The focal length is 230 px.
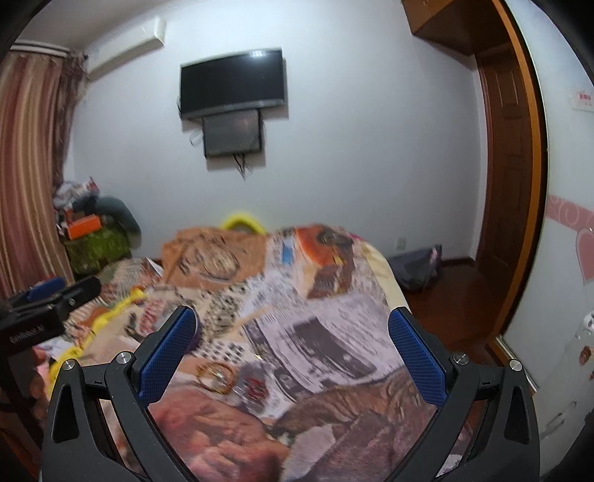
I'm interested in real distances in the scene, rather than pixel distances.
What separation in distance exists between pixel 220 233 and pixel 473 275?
2039 mm

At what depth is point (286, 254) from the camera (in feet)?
2.865

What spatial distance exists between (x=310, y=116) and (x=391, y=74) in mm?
738

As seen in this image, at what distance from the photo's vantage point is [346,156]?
1.445 metres

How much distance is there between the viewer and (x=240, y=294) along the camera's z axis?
54.1cm

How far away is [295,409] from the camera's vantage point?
0.207 metres

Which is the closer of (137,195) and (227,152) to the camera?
(227,152)

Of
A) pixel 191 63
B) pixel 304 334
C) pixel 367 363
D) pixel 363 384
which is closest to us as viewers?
pixel 363 384

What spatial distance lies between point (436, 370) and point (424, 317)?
1.495 metres

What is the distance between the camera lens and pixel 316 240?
87.4 centimetres

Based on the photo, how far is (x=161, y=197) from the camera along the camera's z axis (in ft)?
5.024

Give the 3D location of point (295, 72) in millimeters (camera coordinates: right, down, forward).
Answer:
(39, -1172, 1233)

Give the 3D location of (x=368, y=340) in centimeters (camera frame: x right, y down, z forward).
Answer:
(13.2, 15.8, 34.4)

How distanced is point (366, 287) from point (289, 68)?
147.9 cm

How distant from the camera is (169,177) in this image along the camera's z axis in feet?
4.864

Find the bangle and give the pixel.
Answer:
(217,375)

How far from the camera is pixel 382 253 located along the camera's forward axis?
67.13 inches

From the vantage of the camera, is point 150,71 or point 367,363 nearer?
point 367,363
